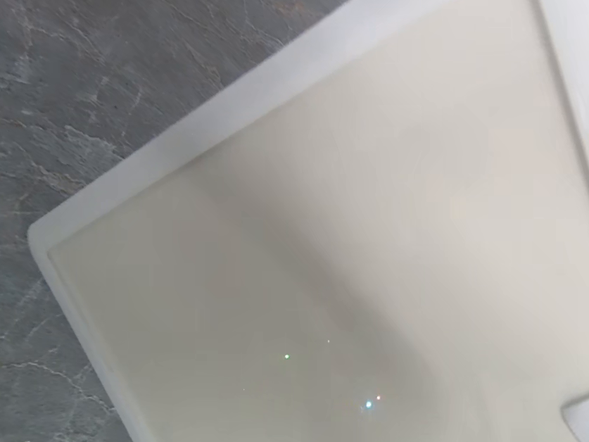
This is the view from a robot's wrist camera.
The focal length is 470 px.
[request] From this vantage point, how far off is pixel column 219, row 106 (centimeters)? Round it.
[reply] 14 centimeters
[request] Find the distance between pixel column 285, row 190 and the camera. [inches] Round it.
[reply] 5 inches
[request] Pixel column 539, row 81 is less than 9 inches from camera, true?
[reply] Yes
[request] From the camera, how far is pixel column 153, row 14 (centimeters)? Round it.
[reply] 27 centimeters
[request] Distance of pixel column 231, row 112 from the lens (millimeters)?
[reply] 141 millimeters
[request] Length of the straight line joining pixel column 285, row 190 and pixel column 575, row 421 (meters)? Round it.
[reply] 0.10 meters
